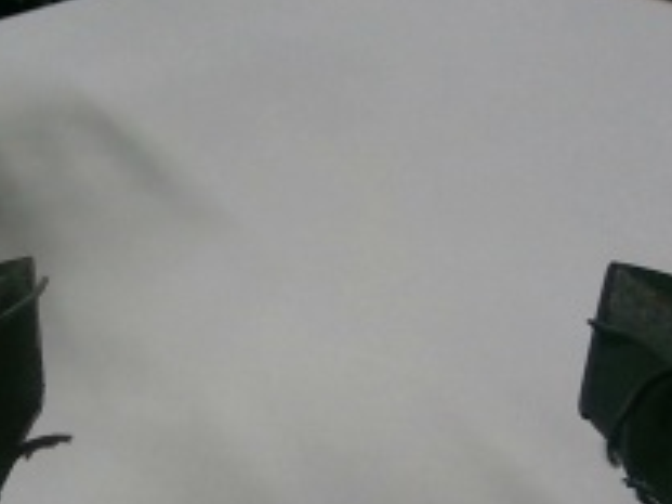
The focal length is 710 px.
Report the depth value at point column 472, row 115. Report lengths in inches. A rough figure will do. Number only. 16
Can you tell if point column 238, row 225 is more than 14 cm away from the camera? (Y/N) Y.
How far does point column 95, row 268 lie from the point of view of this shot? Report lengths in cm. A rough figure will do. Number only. 31
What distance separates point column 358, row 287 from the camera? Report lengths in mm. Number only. 300
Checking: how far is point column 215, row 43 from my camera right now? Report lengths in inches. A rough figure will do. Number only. 19
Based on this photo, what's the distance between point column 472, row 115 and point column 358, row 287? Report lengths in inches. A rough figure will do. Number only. 6
